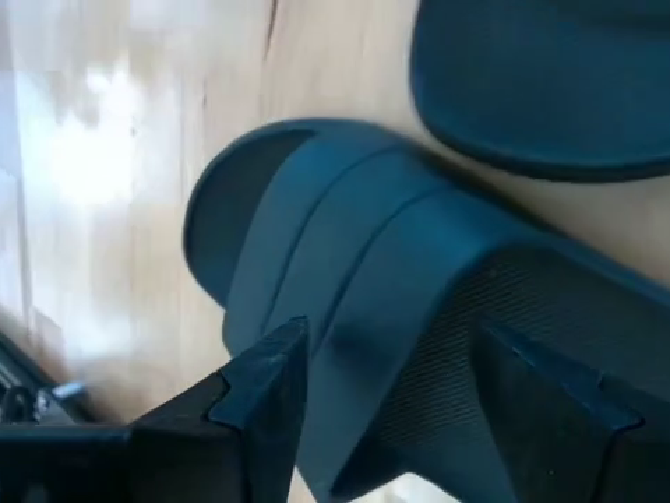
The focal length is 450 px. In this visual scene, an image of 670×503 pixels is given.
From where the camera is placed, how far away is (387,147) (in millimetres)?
137

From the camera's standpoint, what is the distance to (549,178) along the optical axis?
117mm

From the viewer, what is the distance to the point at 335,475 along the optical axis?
0.128 m

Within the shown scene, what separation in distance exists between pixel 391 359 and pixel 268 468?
1.88 inches

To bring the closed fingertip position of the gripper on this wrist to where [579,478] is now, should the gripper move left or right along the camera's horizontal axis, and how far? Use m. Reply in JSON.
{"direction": "right", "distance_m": 0.025}

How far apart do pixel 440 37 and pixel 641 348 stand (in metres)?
0.099

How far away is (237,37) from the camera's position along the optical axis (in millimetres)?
195

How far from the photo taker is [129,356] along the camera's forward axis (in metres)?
0.297

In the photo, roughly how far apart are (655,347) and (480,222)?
0.051 meters

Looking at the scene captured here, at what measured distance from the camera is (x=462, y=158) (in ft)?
0.459

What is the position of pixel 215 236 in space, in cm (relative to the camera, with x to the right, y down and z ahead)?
(-4.9, -0.6, 18.6)

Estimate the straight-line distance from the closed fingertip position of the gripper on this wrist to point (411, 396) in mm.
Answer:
36

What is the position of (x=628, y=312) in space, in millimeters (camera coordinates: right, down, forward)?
(72, 15, 109)

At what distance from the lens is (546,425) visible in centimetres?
7.2

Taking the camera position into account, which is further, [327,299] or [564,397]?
[327,299]

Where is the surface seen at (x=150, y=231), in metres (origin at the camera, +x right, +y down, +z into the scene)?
(-0.106, -0.012, 0.257)

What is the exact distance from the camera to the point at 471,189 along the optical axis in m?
0.133

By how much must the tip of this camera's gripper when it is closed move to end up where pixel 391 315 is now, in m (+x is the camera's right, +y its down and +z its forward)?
(0.004, -0.004, 0.004)

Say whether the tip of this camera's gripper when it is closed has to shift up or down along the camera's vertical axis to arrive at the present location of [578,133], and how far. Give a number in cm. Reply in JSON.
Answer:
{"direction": "up", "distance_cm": 4.8}

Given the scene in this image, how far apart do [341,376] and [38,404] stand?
31.4 centimetres

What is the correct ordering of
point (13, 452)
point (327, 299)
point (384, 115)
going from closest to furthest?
point (13, 452)
point (327, 299)
point (384, 115)

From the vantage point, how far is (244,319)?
0.151 meters

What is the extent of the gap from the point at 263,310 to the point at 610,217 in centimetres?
10.4

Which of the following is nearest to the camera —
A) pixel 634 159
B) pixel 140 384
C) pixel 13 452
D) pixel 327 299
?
pixel 13 452

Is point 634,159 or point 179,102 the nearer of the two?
point 634,159

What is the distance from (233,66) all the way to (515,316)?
158 mm
